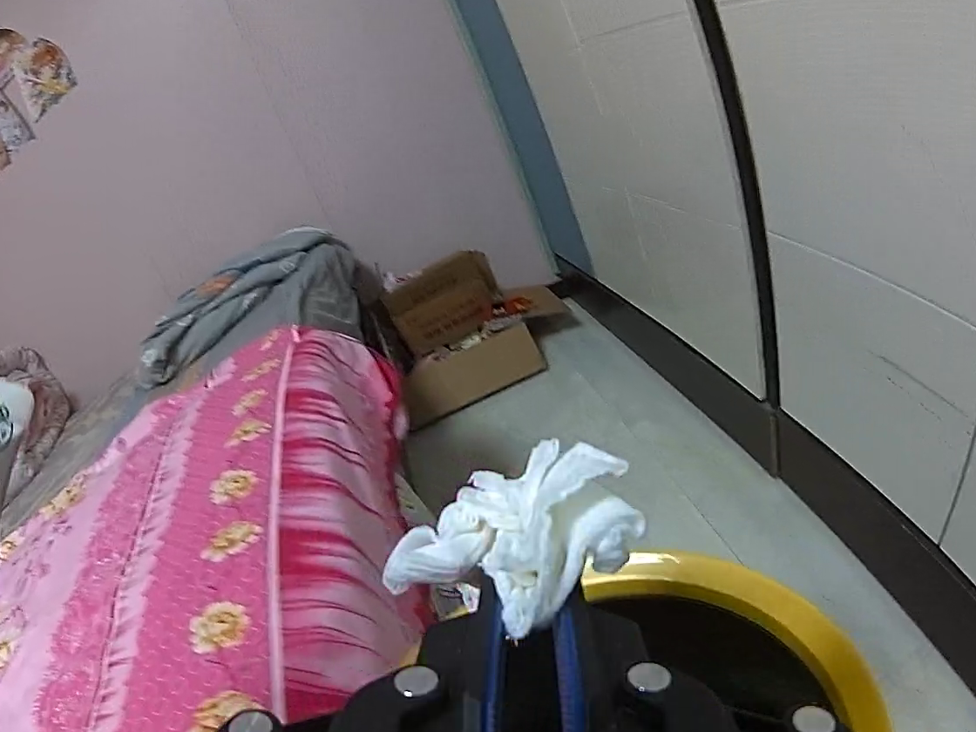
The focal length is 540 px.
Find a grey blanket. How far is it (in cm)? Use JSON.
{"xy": [318, 267], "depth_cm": 123.5}
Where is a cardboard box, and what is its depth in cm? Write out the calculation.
Position in the image: (439, 309)
Edges: (439, 261), (499, 389)
Span in pixels = sqrt((499 - 439)^2 + (389 - 261)^2) = 141 px
Actual span: about 40.2 cm
Depth = focal length * actual span / span in pixels = 540 * 40.2 / 141 = 154.0 cm
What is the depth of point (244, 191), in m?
1.352
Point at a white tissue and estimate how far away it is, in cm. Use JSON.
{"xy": [532, 530], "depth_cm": 10.7}
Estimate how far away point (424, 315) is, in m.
1.450
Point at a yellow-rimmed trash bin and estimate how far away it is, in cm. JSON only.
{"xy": [715, 620], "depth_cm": 28.1}
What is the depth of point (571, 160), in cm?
113.7
